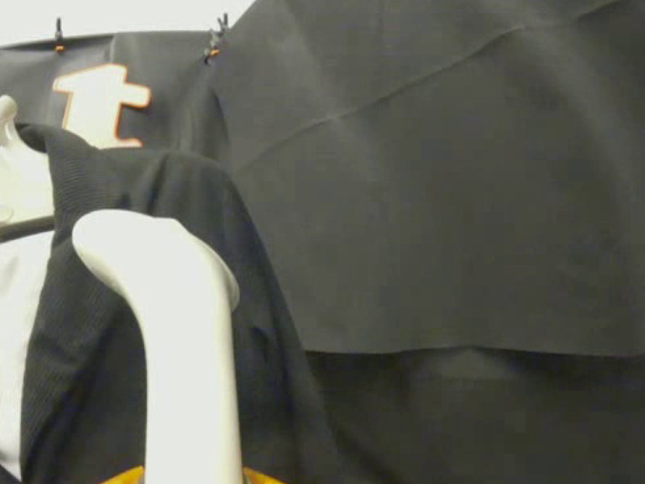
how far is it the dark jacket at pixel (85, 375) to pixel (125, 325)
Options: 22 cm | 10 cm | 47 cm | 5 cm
5 cm
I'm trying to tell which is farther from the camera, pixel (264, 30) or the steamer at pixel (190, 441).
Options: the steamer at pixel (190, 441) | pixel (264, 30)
pixel (264, 30)
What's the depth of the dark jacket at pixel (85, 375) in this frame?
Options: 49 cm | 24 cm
24 cm
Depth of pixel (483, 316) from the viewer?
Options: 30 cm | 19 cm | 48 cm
48 cm
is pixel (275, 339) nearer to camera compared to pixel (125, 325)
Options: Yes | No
No
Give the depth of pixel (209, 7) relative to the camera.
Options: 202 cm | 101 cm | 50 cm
101 cm
